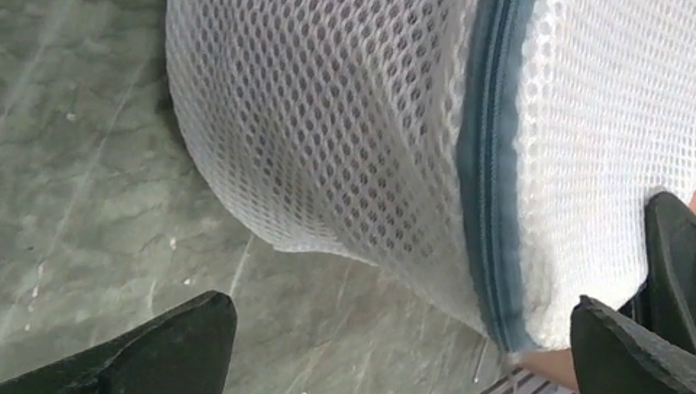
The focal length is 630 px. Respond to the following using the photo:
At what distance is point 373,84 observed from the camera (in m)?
0.15

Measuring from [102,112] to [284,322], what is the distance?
0.13 m

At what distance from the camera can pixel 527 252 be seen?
0.15 metres

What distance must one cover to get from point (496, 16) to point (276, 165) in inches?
3.25

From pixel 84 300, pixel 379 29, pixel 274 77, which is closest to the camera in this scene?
pixel 379 29

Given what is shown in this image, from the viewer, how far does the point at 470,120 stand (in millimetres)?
136

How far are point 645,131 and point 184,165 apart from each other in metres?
0.16

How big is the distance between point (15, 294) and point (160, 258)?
4.9cm

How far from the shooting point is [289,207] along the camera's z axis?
7.82 inches

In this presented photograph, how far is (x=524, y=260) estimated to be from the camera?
14.7 cm

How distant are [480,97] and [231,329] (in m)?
0.08

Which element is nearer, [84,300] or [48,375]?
[48,375]

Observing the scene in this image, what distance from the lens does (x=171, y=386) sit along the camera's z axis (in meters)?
0.12

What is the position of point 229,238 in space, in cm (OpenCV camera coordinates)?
(-4.6, 1.7, 25.6)

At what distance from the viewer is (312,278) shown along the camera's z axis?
30.3cm

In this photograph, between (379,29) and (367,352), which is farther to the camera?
(367,352)

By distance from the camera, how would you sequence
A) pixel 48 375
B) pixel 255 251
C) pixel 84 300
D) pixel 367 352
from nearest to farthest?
pixel 48 375 → pixel 84 300 → pixel 255 251 → pixel 367 352

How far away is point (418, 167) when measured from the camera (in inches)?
5.82

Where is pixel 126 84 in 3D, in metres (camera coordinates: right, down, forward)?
(-0.069, -0.035, 0.208)

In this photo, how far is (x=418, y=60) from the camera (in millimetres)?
144

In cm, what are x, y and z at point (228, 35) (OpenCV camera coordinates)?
(-3.3, -4.5, 18.3)

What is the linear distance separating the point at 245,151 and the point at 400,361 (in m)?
0.24
